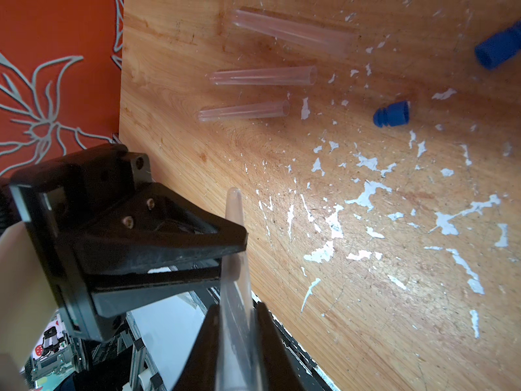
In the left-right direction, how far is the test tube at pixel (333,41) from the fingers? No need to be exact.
right: 3 inches
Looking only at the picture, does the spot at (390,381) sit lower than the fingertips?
yes
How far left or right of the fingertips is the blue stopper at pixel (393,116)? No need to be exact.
right: 4 inches
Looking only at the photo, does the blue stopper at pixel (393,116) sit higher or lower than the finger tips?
higher
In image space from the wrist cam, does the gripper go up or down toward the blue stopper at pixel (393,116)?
up
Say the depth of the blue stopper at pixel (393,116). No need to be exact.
approximately 6 inches
